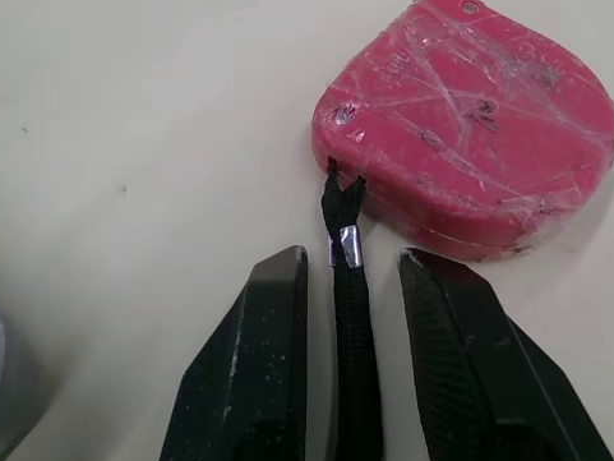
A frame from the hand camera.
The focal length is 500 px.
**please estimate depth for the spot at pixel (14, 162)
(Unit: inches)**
Close to 4.4 inches.

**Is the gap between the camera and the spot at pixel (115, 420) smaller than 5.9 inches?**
Yep.

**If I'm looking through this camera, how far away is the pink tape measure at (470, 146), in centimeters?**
It's roughly 10.0 centimeters from the lens.

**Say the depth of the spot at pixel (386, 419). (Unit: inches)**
About 3.4 inches.

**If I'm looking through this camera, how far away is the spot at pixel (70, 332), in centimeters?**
About 9.2 centimeters.

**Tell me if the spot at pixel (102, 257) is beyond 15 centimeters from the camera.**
Nope.

